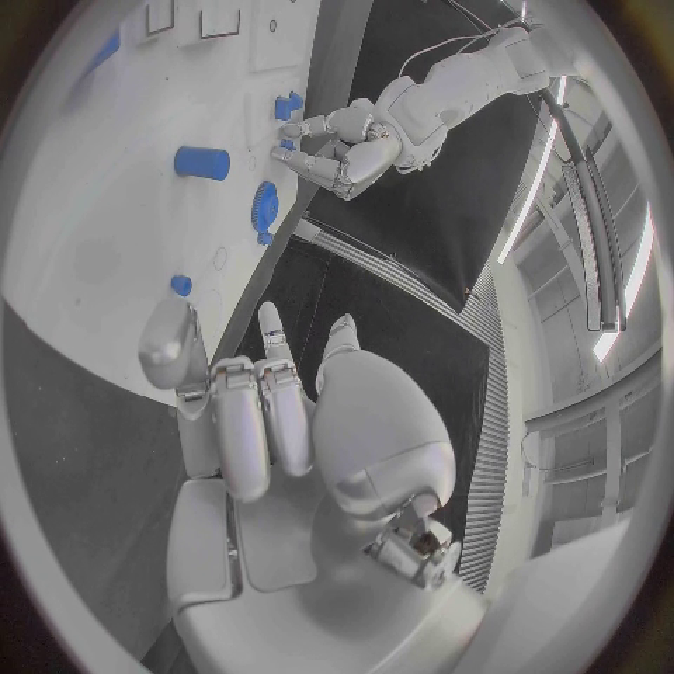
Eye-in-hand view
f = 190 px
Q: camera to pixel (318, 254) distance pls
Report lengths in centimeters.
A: Approximately 96.1cm
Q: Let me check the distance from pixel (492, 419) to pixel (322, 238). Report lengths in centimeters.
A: Approximately 149.3cm
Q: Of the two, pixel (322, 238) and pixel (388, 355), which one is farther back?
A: Pixel (322, 238)
